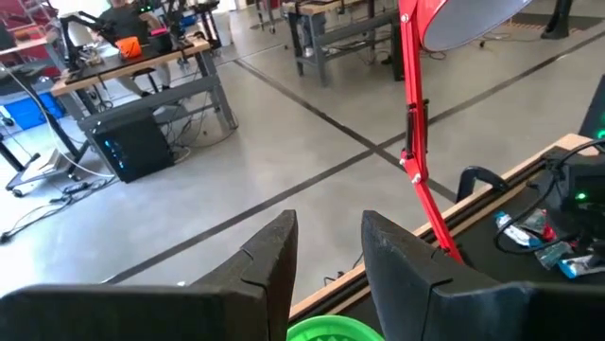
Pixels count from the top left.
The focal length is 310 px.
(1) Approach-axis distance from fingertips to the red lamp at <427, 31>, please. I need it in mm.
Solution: 213 mm or so.
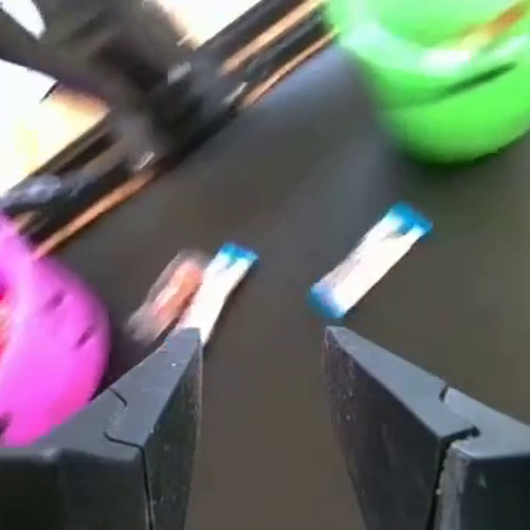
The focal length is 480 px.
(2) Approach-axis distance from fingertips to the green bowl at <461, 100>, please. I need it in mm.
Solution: 197 mm or so.
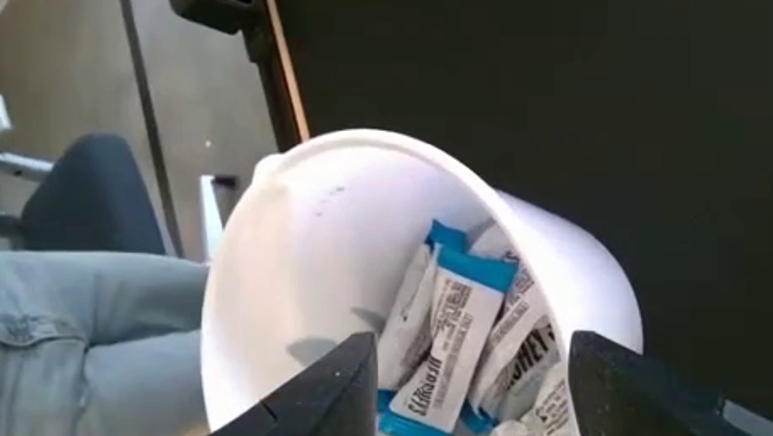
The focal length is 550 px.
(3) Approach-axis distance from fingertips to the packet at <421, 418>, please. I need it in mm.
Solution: 90 mm or so.
